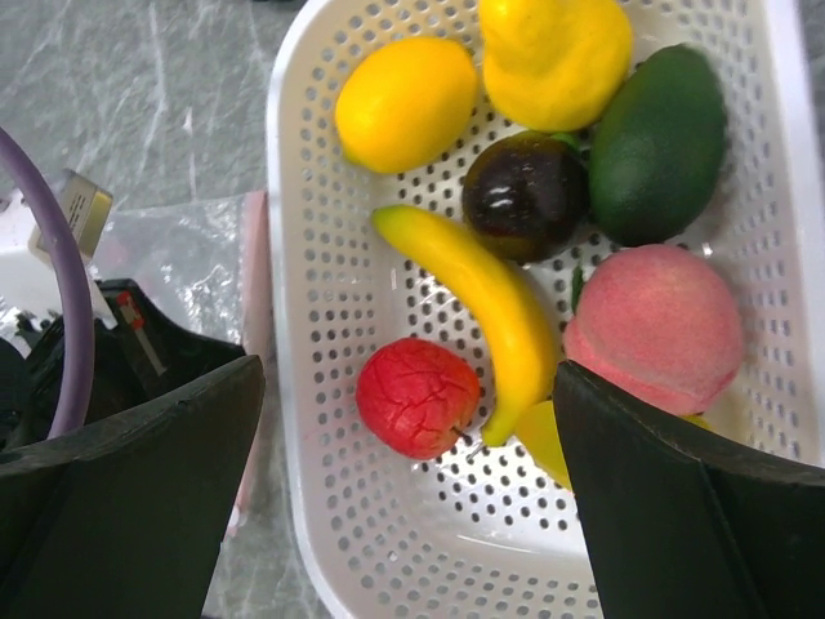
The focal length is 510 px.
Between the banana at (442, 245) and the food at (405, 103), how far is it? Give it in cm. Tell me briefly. 8.0 centimeters or so.
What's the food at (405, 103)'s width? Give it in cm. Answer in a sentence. My estimate is 8.4 centimeters.
